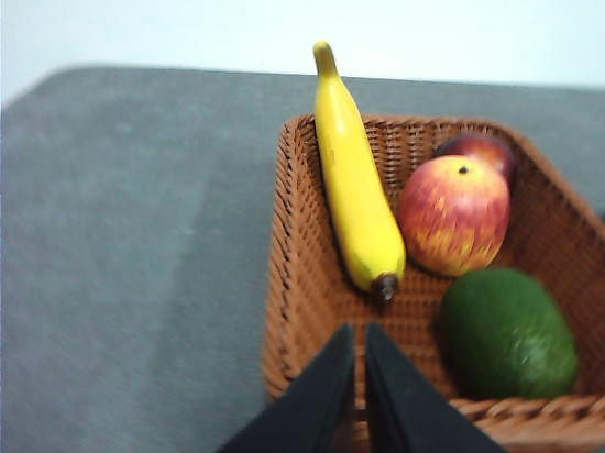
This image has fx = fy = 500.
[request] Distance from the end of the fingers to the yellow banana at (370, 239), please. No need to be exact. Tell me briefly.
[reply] Something like 164 mm.
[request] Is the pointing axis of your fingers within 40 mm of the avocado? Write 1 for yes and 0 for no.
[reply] 0
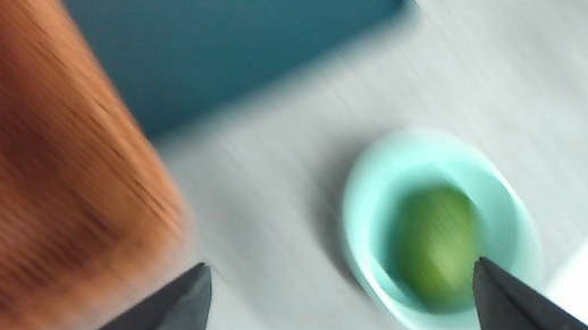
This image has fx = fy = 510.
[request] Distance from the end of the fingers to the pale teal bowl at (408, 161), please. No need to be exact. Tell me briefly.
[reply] Something like 236 mm.
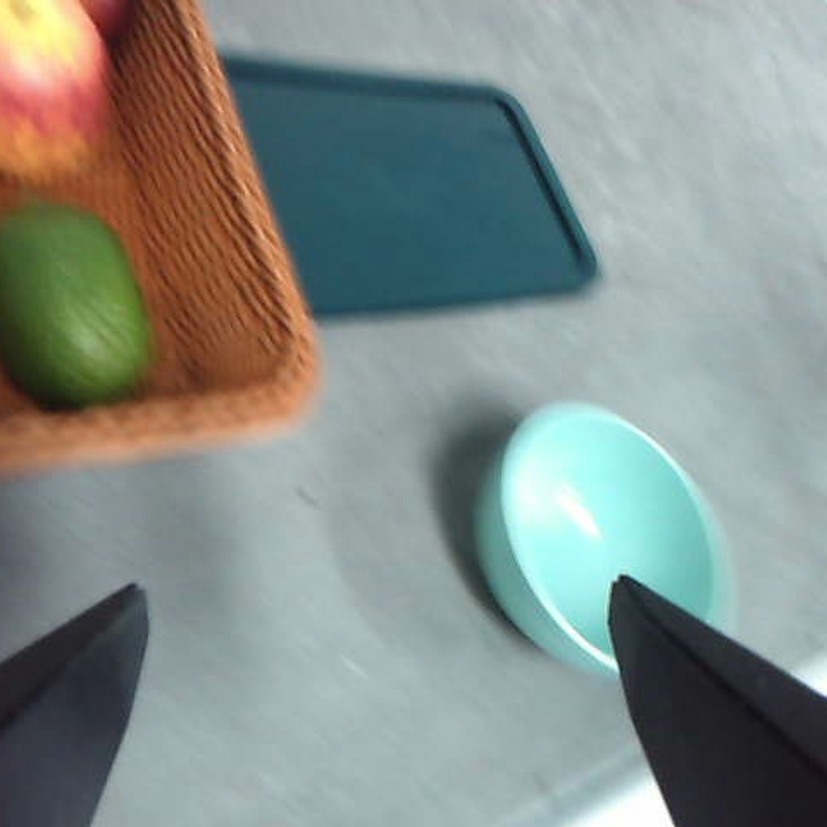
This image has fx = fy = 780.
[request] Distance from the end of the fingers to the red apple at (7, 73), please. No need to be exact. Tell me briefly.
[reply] Something like 259 mm.
